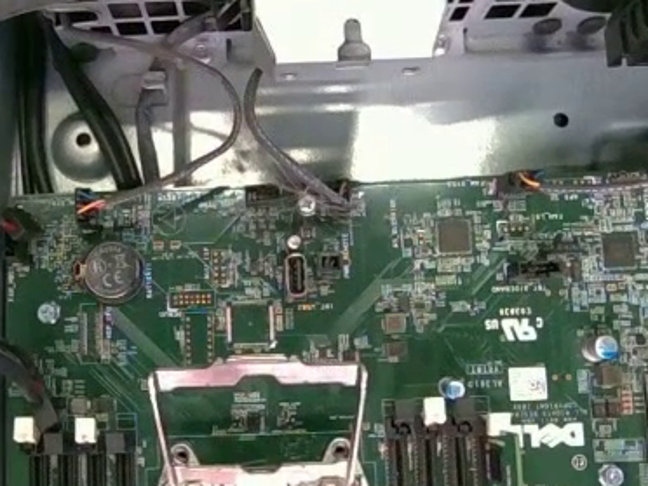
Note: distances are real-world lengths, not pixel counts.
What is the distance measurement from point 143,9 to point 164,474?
0.17 meters

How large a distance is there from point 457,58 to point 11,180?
0.18 meters

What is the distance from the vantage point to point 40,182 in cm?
25.9

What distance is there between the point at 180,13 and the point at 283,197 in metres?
0.08

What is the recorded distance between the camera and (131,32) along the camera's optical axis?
0.26 m

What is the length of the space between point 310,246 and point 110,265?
0.236 feet

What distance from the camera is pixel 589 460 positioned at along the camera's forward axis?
0.807ft

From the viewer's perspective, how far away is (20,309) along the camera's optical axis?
0.775 ft

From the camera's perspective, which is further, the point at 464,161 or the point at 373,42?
the point at 464,161

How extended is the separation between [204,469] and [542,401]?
120mm

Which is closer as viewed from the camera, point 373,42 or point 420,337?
point 373,42

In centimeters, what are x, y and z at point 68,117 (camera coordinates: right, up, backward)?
(-10.1, 5.0, -26.7)

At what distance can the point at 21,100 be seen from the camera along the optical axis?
10.40 inches

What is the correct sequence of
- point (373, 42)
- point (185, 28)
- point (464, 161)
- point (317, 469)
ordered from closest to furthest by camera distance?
point (373, 42)
point (317, 469)
point (185, 28)
point (464, 161)

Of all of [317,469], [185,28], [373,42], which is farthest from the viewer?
[185,28]

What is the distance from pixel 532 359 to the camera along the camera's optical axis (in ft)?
0.82

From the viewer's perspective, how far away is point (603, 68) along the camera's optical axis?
288 millimetres

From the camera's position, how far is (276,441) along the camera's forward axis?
23.6 cm

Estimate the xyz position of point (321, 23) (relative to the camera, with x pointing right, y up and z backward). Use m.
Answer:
(-0.001, 0.054, -0.177)

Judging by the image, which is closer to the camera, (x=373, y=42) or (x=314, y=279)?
(x=373, y=42)

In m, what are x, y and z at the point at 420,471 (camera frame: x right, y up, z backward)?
(0.033, -0.078, -0.236)

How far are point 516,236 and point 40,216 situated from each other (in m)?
0.17

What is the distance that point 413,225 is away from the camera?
0.839ft
